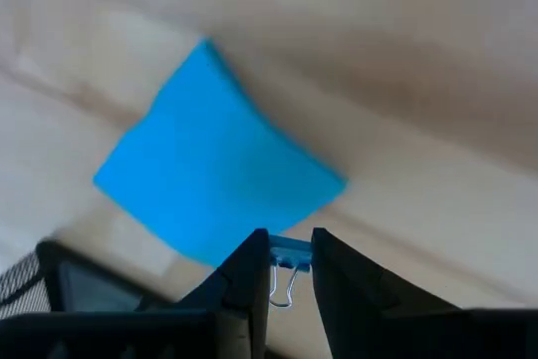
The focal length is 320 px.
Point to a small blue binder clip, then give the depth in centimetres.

(289, 255), 10 centimeters

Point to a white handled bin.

Not in the image.

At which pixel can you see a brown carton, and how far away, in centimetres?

No brown carton in this image.

